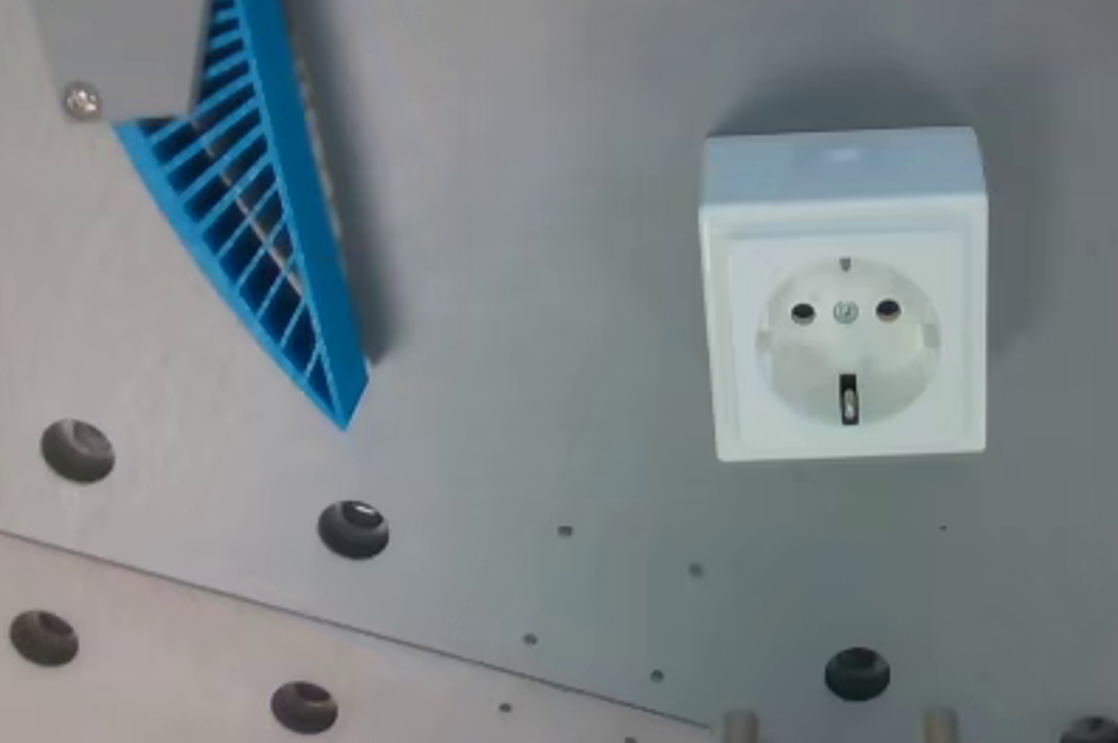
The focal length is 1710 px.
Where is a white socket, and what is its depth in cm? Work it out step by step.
Location: (840, 240)
Endpoints: (841, 135), (853, 453)
Apparent size = sqrt((853 - 841)^2 + (453 - 135)^2) = 318 px
Actual size: about 7.2 cm
Depth = focal length * actual size / apparent size = 1710 * 7.2 / 318 = 38.7 cm
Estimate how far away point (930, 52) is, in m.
0.387
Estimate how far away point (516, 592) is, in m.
0.455
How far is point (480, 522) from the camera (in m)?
0.445
